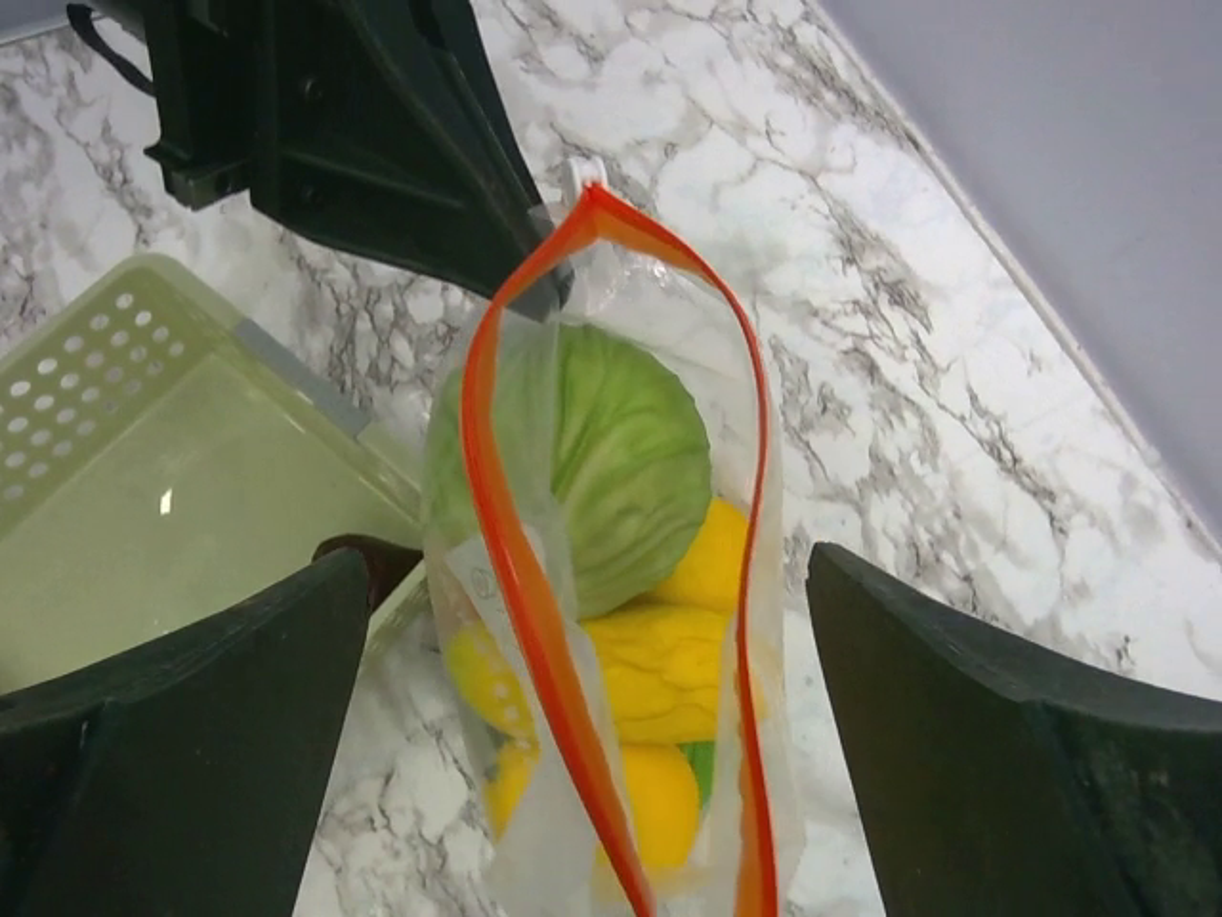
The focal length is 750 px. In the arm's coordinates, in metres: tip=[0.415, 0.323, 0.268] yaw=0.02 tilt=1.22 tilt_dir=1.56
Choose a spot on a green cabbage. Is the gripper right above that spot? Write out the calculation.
Green cabbage: pixel (631, 476)
Where the gripper would land: (564, 667)
Offset right in the image ≈ 0.017 m
Offset up in the image ≈ 0.043 m
Image right, in the arm's axes = (cos(yaw), sin(yaw)) = (cos(0.02), sin(0.02)) = (1.000, 0.020)
Image up, in the arm's axes = (-sin(yaw), cos(yaw)) = (-0.020, 1.000)
Move = offset right · image right + offset up · image up = 0.017 · (1.000, 0.020) + 0.043 · (-0.020, 1.000) = (0.016, 0.043) m
Goal = tip + move = (0.415, 0.323) + (0.016, 0.043) = (0.431, 0.366) m
Distance to move = √(0.016² + 0.043²) = 0.046 m
Lined up (within 0.02 m)? 0.046 ≥ 0.02, so no
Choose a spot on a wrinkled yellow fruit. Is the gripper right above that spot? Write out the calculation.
Wrinkled yellow fruit: pixel (659, 782)
Where the gripper would land: (564, 667)
Offset right in the image ≈ 0.034 m
Offset up in the image ≈ -0.049 m
Image right, in the arm's axes = (cos(yaw), sin(yaw)) = (cos(0.02), sin(0.02)) = (1.000, 0.020)
Image up, in the arm's axes = (-sin(yaw), cos(yaw)) = (-0.020, 1.000)
Move = offset right · image right + offset up · image up = 0.034 · (1.000, 0.020) + (-0.049) · (-0.020, 1.000) = (0.035, -0.048) m
Goal = tip + move = (0.415, 0.323) + (0.035, -0.048) = (0.450, 0.275) m
Distance to move = √(0.035² + (-0.048)²) = 0.059 m
Lined up (within 0.02 m)? 0.059 ≥ 0.02, so no
